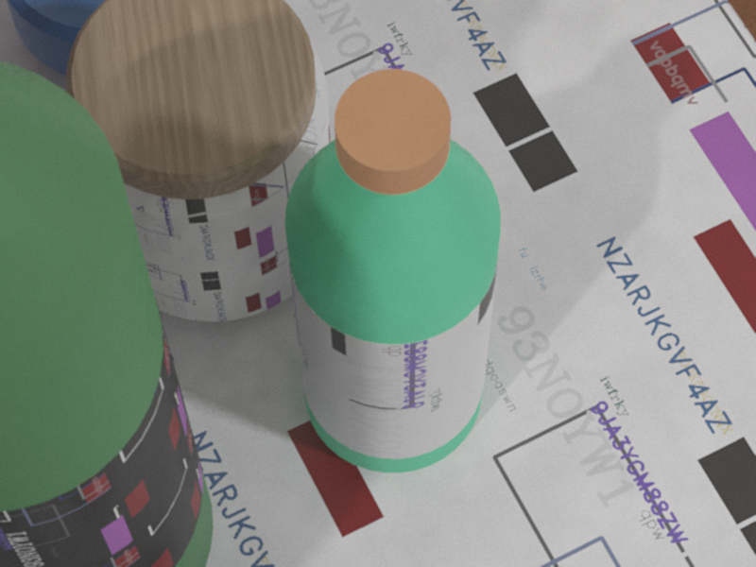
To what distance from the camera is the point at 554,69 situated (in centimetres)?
72.6

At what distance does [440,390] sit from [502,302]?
0.093 m

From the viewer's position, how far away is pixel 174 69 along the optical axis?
60.4cm

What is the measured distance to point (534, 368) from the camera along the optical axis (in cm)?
67.7

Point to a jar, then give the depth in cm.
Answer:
(205, 139), 59.4 cm

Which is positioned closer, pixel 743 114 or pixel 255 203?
pixel 255 203

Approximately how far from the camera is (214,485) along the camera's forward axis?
66.0 cm

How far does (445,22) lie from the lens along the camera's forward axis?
735 mm

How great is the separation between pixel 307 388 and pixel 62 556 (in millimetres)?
127

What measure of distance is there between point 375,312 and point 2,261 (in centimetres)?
15.2

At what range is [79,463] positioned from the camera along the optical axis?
48.7 cm

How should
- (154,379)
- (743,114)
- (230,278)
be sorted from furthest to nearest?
(743,114) > (230,278) > (154,379)

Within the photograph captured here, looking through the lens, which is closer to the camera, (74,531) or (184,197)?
(74,531)

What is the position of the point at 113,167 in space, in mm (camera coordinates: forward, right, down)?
(445, -60, -26)

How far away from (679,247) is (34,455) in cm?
30.1

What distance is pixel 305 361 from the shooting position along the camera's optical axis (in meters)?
0.616

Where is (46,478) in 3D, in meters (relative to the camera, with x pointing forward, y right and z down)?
(0.483, -0.082, 0.048)

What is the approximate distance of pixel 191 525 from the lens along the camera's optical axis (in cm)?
60.4
